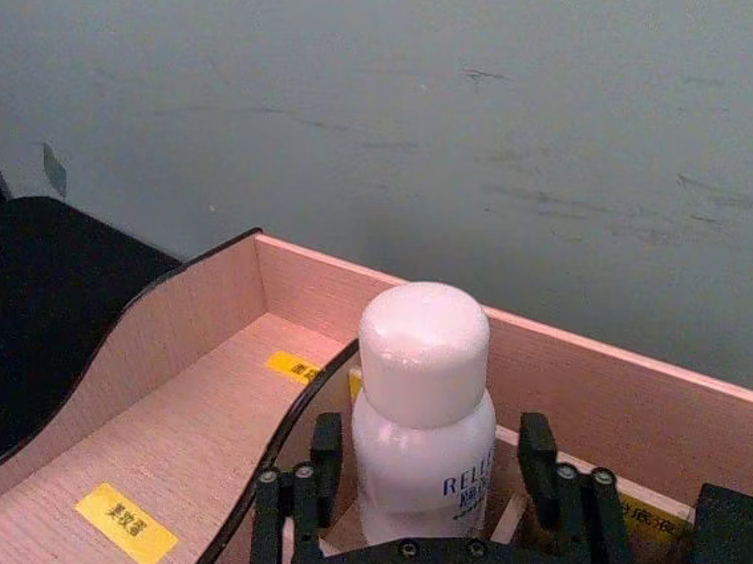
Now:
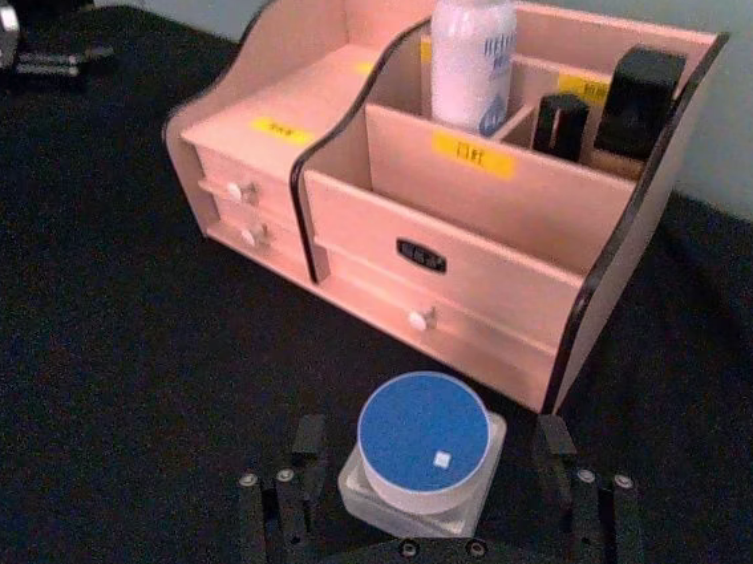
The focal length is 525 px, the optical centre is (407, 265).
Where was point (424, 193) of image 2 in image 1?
out of view
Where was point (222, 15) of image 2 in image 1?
[145, 221]
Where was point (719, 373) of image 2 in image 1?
out of view
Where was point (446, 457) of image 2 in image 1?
out of view
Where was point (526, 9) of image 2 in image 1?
[505, 321]
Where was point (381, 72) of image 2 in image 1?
[282, 449]
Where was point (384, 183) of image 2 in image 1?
out of view
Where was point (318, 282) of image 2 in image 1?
out of view
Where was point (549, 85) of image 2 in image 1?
hidden
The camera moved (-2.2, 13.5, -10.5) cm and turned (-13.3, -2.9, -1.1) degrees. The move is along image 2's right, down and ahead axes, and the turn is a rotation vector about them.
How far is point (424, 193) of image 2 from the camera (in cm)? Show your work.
Same point in image 1: out of view, so can't triangulate
Depth by eye ~ 31.9 cm
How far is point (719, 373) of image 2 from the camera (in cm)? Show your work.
Same point in image 1: out of view, so can't triangulate
Depth by eye ~ 28.3 cm
